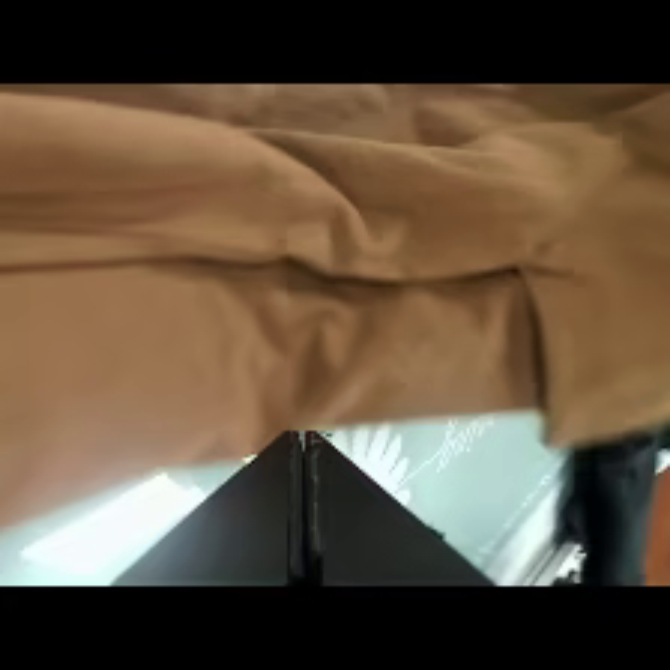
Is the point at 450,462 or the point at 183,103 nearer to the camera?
the point at 183,103

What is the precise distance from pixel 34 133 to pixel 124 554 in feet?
0.484

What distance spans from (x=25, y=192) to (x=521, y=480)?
0.439 meters

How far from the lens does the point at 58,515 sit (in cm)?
23.5

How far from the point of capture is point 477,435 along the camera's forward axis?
1.549 feet

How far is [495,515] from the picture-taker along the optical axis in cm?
51.5

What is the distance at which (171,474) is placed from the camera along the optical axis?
0.268 meters

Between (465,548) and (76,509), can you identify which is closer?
(76,509)

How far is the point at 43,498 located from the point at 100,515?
26 millimetres

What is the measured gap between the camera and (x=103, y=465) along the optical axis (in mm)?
239

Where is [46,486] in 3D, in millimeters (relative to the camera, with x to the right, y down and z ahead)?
(-84, 44, 226)

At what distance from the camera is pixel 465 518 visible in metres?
0.479

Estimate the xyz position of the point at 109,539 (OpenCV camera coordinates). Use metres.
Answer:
(-0.071, 0.068, 0.253)

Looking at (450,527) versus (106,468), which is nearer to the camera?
(106,468)

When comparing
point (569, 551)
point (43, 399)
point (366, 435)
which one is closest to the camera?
point (43, 399)

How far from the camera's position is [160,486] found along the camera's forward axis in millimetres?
266

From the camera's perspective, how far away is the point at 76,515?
0.788 feet

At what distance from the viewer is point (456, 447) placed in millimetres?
451

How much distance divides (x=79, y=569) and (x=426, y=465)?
23.2 cm

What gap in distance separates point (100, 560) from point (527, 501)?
1.291 ft

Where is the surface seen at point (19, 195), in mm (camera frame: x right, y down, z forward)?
(-83, -43, 204)

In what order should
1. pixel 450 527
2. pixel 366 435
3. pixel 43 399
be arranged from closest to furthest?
pixel 43 399
pixel 366 435
pixel 450 527
